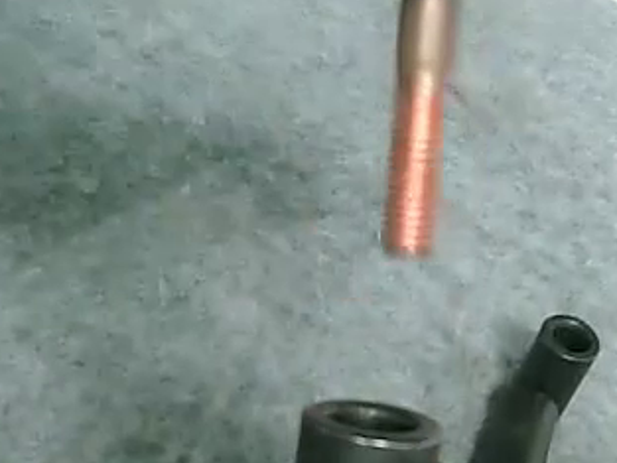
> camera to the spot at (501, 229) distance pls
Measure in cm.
About 32.0 cm.
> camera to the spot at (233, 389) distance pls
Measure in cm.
About 24.2 cm.
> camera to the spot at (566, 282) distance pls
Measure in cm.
About 30.5 cm.
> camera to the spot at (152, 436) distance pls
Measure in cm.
About 22.6 cm.
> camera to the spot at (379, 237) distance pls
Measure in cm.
About 30.2 cm.
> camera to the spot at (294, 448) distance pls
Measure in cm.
About 23.0 cm.
